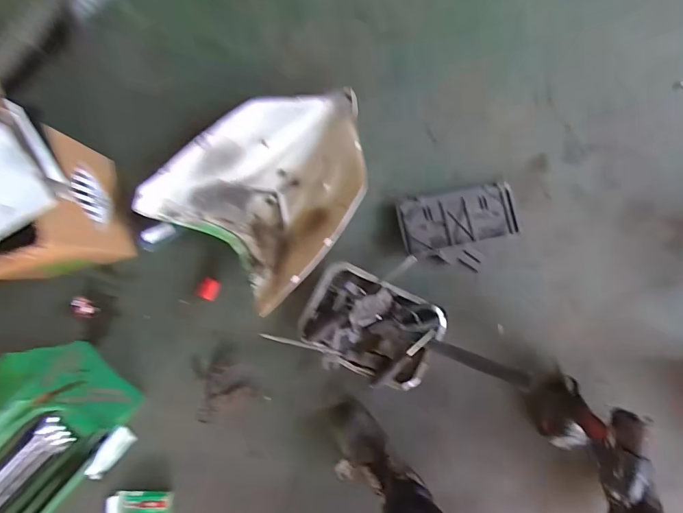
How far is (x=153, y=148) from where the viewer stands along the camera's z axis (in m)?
1.083

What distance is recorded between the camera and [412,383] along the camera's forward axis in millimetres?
900

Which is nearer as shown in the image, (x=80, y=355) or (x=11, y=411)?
(x=11, y=411)

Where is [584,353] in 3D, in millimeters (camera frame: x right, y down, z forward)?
(574, 229, 939)

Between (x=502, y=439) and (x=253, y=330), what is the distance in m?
0.676

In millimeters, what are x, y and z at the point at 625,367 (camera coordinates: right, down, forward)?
(666, 261, 931)

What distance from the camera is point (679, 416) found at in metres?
0.939

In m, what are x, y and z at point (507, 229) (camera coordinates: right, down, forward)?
(0.394, -0.064, 0.946)

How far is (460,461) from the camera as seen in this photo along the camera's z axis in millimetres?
1012

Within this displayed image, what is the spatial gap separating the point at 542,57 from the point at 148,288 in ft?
3.655

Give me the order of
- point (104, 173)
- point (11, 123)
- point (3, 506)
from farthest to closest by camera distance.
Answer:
point (104, 173), point (3, 506), point (11, 123)

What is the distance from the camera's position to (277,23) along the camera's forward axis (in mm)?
994

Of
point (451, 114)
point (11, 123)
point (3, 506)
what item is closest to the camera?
point (11, 123)

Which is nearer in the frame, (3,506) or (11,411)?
(11,411)

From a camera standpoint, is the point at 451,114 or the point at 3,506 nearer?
the point at 3,506

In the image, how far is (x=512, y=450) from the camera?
3.242 feet

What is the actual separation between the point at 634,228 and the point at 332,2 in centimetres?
93.4

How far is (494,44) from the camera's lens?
3.180 feet

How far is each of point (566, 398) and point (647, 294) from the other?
0.322 metres

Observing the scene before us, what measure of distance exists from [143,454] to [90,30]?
1069mm

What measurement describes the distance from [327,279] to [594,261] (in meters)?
0.644

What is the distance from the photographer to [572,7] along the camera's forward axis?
96.8 cm

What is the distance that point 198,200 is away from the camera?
2.955ft
